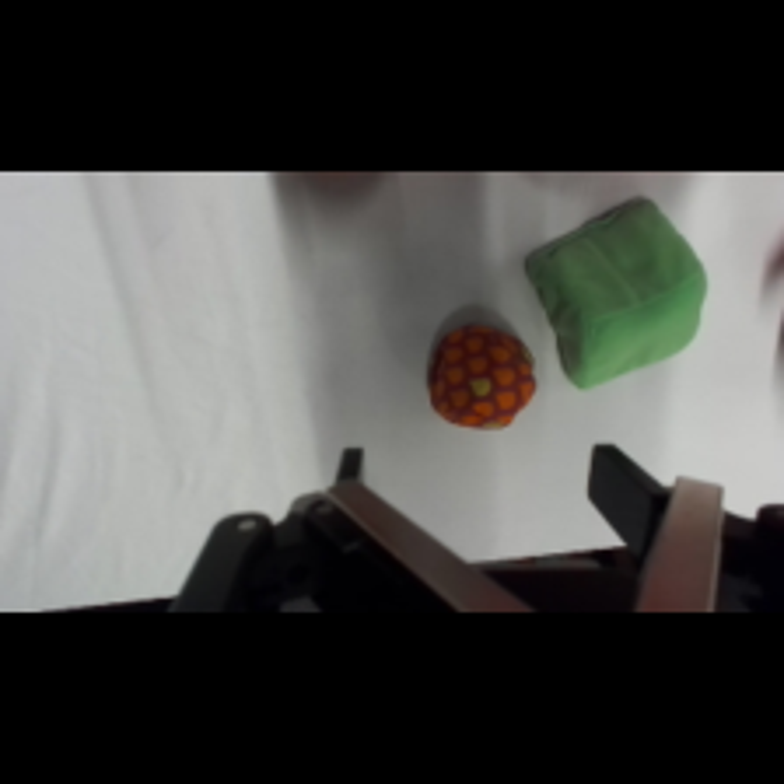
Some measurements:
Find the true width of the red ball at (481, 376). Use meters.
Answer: 0.062 m.
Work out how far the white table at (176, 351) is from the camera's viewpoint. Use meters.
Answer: 0.289 m.
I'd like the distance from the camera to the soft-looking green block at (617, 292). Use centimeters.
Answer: 24.7 cm.
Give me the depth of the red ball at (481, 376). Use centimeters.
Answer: 24.4 cm.
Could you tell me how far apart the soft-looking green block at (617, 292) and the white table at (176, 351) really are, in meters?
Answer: 0.283 m.
